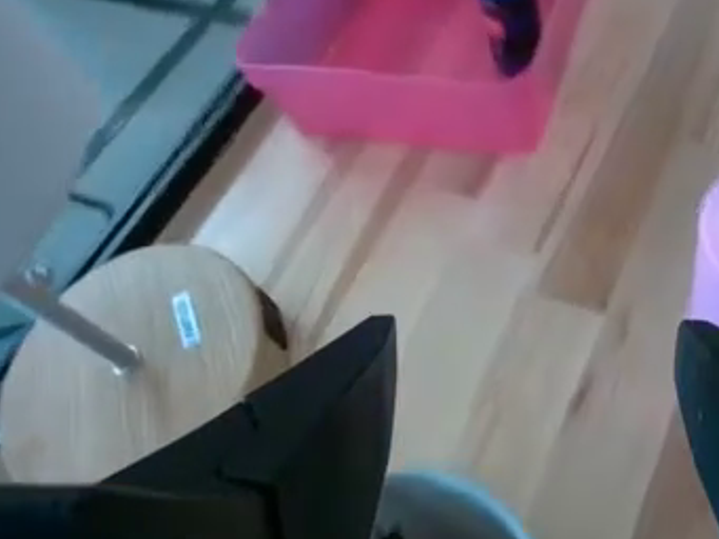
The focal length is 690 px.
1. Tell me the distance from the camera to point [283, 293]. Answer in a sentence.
I'd estimate 39.4 centimetres.
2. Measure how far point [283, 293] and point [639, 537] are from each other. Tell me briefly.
Roughly 22.2 centimetres.
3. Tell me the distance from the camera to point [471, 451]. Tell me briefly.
31.0 centimetres from the camera.
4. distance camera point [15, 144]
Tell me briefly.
Approximately 20.9 centimetres.
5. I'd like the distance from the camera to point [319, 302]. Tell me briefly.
38.3 centimetres from the camera.
